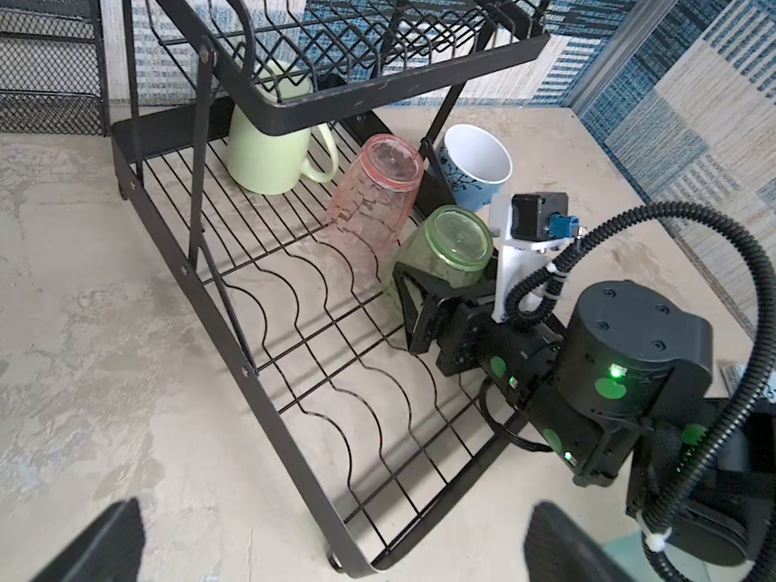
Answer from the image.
Left or right: which way must the jaws travel to line up with the upside-down green tumbler at pixel (448, 242)?
Right

Please find the distance between the dish rack at pixel (277, 437) and the gripper's fingertips.
0.26m

How far in front of the end effector tip, along its axis, is the upside-down green tumbler at pixel (448, 242)?
0.30m

